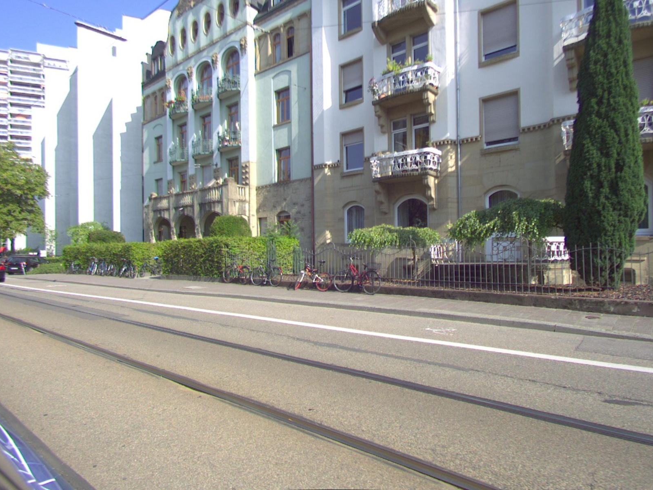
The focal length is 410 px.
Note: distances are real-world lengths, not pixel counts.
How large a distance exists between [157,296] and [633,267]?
1410cm

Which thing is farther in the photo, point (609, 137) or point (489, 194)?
point (489, 194)

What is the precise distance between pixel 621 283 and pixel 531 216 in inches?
98.1

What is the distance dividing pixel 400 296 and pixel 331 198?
10549 mm

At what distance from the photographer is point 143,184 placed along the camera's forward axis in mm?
40951

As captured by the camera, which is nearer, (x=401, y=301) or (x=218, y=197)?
(x=401, y=301)

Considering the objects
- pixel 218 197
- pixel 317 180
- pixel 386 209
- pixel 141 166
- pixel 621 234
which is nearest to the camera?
pixel 621 234

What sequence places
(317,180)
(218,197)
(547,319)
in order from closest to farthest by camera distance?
1. (547,319)
2. (317,180)
3. (218,197)

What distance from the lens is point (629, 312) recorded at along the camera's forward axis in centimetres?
835

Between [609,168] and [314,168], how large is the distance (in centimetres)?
1489

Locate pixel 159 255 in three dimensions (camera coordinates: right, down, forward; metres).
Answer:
(-9.87, 0.63, 24.36)

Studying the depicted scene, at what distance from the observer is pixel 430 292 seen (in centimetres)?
1122

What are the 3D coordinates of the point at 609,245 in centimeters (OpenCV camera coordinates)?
(634, 1, 896)

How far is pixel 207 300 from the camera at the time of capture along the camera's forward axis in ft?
42.7

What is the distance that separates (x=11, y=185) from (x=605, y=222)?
46.5 metres

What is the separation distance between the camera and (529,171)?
1523cm

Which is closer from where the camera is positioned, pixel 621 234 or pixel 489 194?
pixel 621 234

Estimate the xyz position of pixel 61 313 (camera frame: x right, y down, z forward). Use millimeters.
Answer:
(-6725, 1687, 10519)

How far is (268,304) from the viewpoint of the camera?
12.1 meters

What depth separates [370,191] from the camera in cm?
1997

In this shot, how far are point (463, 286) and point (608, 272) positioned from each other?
3.99 meters

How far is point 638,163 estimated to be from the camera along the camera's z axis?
29.1 ft

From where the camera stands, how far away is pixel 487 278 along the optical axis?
12717 millimetres
